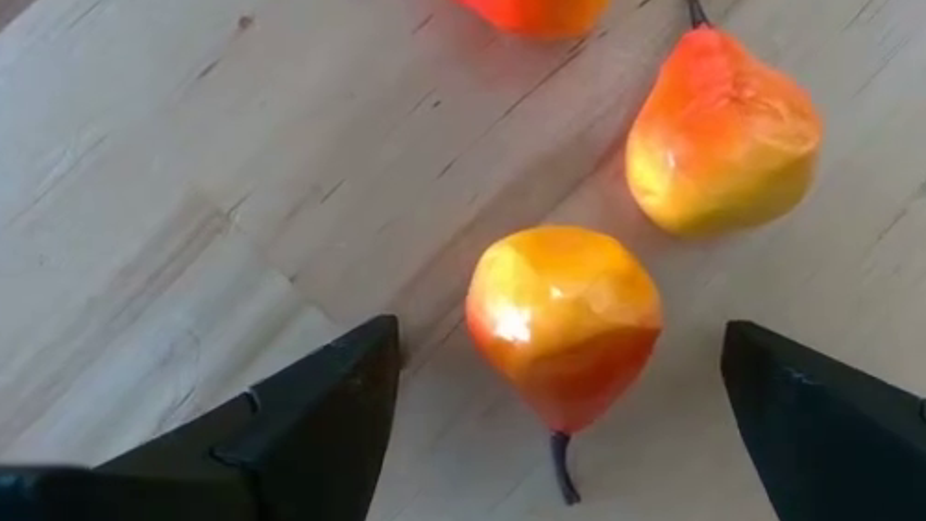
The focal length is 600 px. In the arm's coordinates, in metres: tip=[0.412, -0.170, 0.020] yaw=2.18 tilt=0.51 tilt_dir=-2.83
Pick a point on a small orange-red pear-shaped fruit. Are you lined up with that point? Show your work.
Small orange-red pear-shaped fruit: at (564, 302)
Going straight down, the gripper lands at: (560, 352)
Error right in the picture ~ -0.005 m
Error up in the picture ~ 0.008 m
Picture right, in the arm's axes = (cos(yaw), sin(yaw)) = (cos(2.18), sin(2.18)) = (-0.572, 0.820)
Picture up, in the arm's axes = (-sin(yaw), cos(yaw)) = (-0.820, -0.572)
Move = error right * picture right + error up * picture up = -0.005 * (-0.572, 0.820) + 0.008 * (-0.820, -0.572) = (-0.004, -0.009) m
Target = tip + move = (0.412, -0.170) + (-0.004, -0.009) = (0.408, -0.179) m
Length of the move = sqrt((-0.004)**2 + (-0.009)**2) = 0.010 m
Lined up (within 0.02 m)? 0.010 < 0.02, so yes
